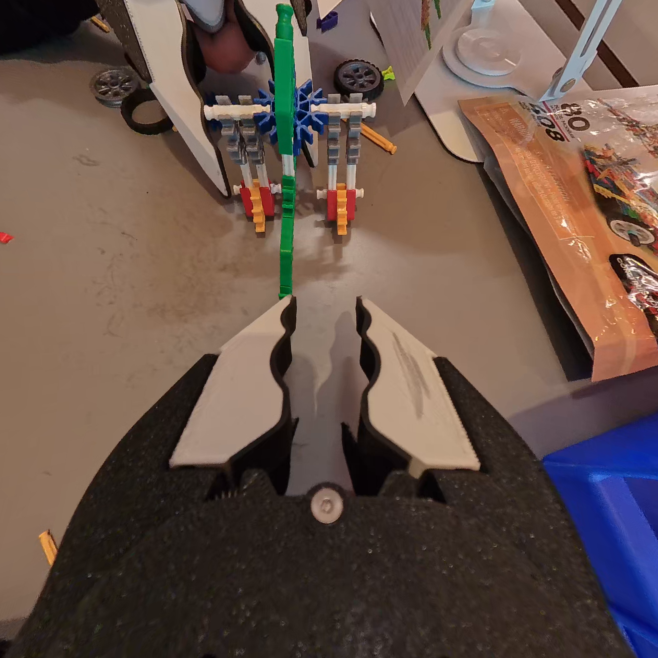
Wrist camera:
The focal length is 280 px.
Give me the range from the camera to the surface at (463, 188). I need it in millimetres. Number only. 227
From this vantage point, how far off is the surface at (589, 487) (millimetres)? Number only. 119
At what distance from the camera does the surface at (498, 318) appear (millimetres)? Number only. 194
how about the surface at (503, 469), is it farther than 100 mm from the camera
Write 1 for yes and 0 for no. 0
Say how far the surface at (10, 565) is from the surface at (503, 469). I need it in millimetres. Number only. 232
